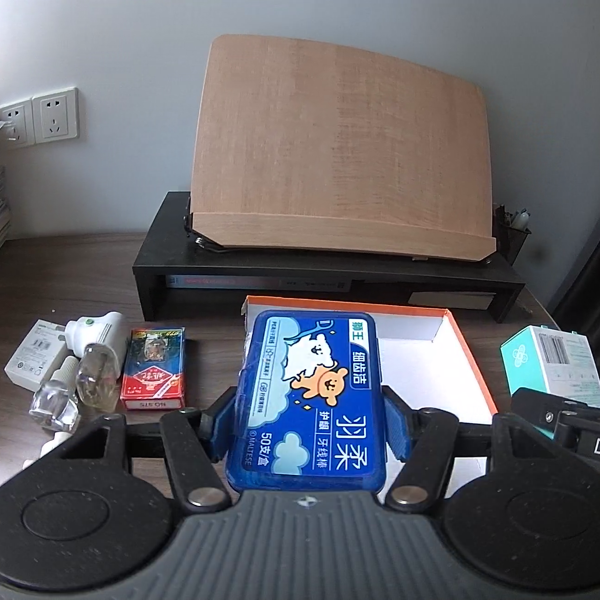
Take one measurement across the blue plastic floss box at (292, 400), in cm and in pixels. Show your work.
Physical size ≈ 5.5 cm
Edges: (235, 401), (382, 400)
Size in pixels = √((382 − 235)² + (401 − 400)²) = 147 px
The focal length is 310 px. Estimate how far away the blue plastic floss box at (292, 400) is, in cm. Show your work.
Depth = focal length × physical size ÷ size in pixels = 310 × 5.5 ÷ 147 = 11.6 cm
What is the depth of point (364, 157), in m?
0.319
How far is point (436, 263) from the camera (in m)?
0.333
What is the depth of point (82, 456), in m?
0.065
